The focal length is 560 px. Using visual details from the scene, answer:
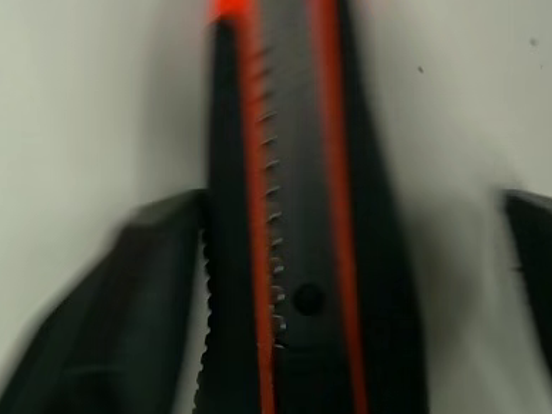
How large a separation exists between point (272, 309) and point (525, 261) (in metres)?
0.04

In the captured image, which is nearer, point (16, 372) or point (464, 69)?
point (16, 372)

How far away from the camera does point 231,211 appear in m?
0.10

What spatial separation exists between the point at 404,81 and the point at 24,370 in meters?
0.08

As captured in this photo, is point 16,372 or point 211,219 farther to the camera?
point 211,219

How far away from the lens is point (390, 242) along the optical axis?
0.09m

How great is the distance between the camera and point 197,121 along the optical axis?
0.11 metres

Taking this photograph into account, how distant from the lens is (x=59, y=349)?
6.9 centimetres

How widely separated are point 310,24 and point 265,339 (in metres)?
0.06

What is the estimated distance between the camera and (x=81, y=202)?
111 mm

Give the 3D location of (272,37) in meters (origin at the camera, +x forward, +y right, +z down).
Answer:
(0.100, -0.001, -0.031)

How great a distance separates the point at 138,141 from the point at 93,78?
0.01m

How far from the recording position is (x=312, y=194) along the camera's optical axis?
0.306ft

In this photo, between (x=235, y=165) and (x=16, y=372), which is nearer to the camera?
(x=16, y=372)

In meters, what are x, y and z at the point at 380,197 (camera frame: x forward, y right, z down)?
(0.092, 0.017, -0.002)

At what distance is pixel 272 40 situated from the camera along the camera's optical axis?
0.328 feet

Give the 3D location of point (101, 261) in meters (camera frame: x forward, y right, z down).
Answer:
(0.080, -0.024, 0.007)

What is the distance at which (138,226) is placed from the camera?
3.37 inches

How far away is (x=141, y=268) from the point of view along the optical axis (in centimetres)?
7.7

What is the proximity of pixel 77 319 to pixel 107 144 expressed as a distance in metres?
0.05
